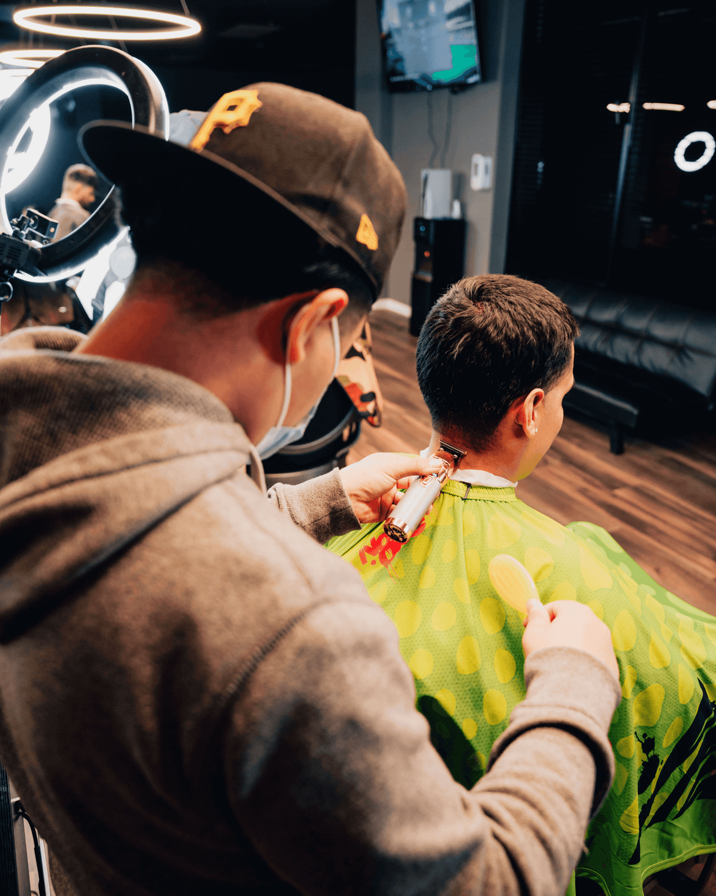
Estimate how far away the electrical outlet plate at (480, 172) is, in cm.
542.2
